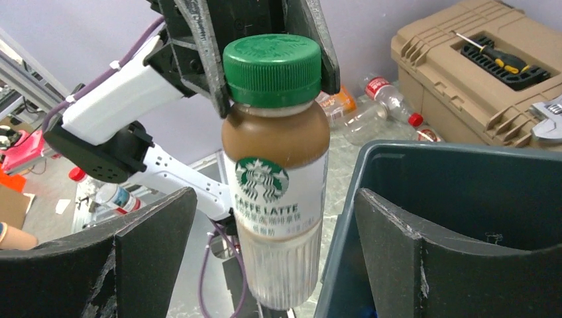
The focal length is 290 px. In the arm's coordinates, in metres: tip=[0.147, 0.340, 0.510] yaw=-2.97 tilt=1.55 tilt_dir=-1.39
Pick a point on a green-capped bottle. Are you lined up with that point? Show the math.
Green-capped bottle: pixel (276, 128)
Spot straight below the gripper: (275, 193)
Gap right in the picture ~ 0.015 m
Gap up in the picture ~ 0.000 m
Picture right, in the arm's axes = (cos(yaw), sin(yaw)) = (cos(-2.97), sin(-2.97)) = (-0.985, -0.171)
Picture up, in the arm's axes = (-sin(yaw), cos(yaw)) = (0.171, -0.985)
Move = gap right * picture right + gap up * picture up = 0.015 * (-0.985, -0.171) + 0.000 * (0.171, -0.985) = (-0.015, -0.003) m
Goal = tip + move = (0.147, 0.340) + (-0.015, -0.003) = (0.132, 0.337) m
Length of the move = sqrt((-0.015)**2 + (-0.003)**2) = 0.015 m
Lined up (within 0.02 m)? 0.015 < 0.02, so yes
